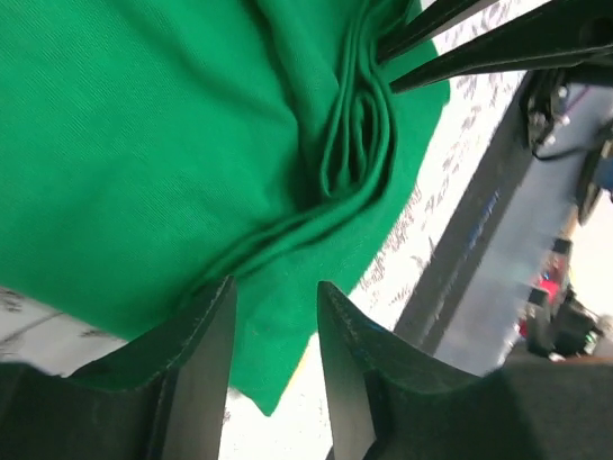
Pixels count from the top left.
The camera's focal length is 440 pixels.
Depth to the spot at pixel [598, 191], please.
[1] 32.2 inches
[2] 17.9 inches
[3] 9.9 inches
1
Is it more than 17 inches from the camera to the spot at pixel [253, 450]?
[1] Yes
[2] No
2
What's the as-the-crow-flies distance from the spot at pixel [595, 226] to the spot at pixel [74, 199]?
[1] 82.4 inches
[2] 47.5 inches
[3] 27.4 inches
1
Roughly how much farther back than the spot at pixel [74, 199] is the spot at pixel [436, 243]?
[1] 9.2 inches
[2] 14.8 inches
1
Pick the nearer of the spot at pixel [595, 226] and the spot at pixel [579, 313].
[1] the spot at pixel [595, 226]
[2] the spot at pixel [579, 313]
2
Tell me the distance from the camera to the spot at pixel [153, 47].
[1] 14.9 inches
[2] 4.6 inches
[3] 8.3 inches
2
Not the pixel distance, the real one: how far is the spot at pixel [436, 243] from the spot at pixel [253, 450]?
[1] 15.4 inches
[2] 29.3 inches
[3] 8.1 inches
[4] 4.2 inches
3
